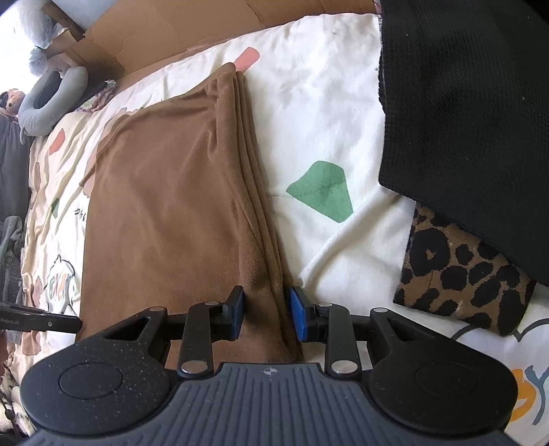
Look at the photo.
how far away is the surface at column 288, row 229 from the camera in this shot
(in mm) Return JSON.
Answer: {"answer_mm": 180}
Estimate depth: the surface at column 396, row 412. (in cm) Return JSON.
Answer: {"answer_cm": 4}
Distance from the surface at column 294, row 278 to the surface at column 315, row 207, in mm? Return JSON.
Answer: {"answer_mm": 51}
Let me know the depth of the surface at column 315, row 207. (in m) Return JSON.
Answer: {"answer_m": 0.18}
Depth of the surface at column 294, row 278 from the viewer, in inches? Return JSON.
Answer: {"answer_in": 6}
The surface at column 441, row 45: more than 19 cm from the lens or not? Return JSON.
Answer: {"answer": false}
